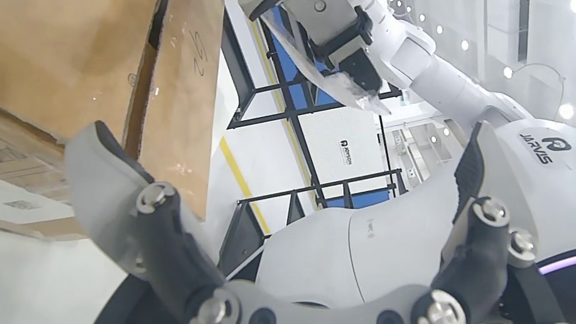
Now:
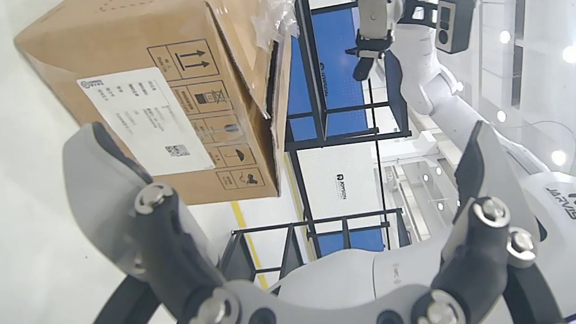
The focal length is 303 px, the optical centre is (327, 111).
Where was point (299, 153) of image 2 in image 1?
[301, 118]
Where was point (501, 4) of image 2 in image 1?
out of view
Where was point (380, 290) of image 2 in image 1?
[355, 244]
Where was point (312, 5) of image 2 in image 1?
out of view
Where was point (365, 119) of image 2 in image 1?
hidden
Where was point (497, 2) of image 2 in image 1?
out of view
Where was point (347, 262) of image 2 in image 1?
[325, 220]
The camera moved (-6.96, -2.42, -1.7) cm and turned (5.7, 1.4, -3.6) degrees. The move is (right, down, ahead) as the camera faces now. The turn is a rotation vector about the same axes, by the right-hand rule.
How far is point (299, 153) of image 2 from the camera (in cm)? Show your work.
Match in image 1: (301, 118)
Lens distortion: small
Corrected for the turn = (301, 118) rotated by (-5.7, -1.4, 3.6) degrees = (292, 146)
Parallax in x = 292 - 299 = -7 px, too small to triangulate
Depth ≈ 351.8 cm
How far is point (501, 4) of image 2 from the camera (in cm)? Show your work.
Match in image 1: out of view, so can't triangulate
Depth ≈ 475.6 cm
